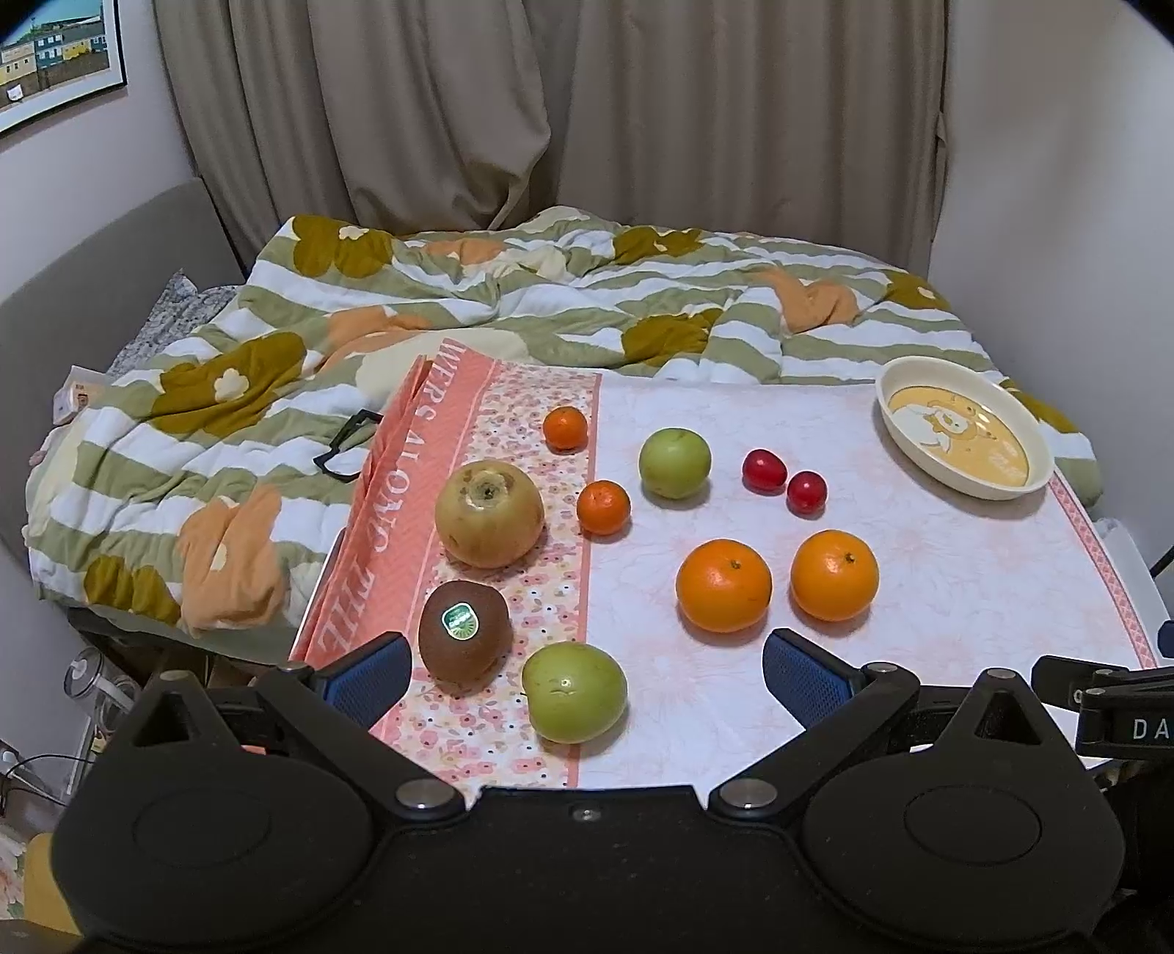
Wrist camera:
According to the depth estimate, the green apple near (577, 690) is 10.2 inches from the camera.
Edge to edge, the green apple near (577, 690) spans 2.0 inches.
